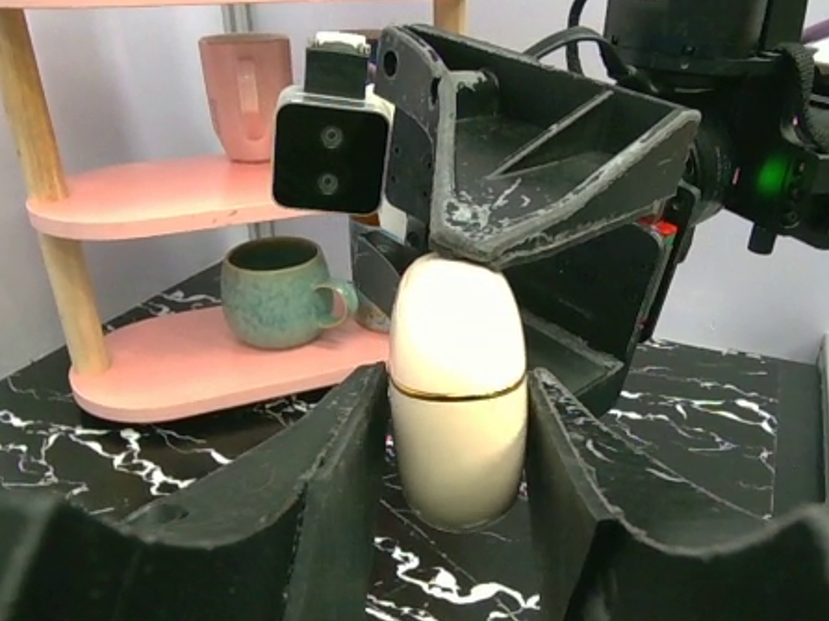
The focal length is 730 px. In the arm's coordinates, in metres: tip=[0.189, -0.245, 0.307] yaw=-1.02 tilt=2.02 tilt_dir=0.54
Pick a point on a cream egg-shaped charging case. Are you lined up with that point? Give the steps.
Cream egg-shaped charging case: at (455, 334)
Where the gripper would land if lowered straight down: (451, 387)
Gap right in the picture ≈ 0.001 m
Gap up in the picture ≈ -0.027 m, ignoring height (the point only appears above the landing spot because of the viewpoint)
Picture right, in the arm's axes = (cos(yaw), sin(yaw)) = (cos(-1.02), sin(-1.02)) = (0.523, -0.852)
Picture up, in the arm's axes = (-sin(yaw), cos(yaw)) = (0.852, 0.523)
Move = gap right × picture right + gap up × picture up = 0.001 × (0.523, -0.852) + (-0.027) × (0.852, 0.523) = (-0.022, -0.015) m
New position = tip + move = (0.189, -0.245) + (-0.022, -0.015) = (0.167, -0.260) m
Distance to move = √((-0.022)² + (-0.015)²) = 0.027 m
Lined up (within 0.02 m)? 0.027 ≥ 0.02, so no
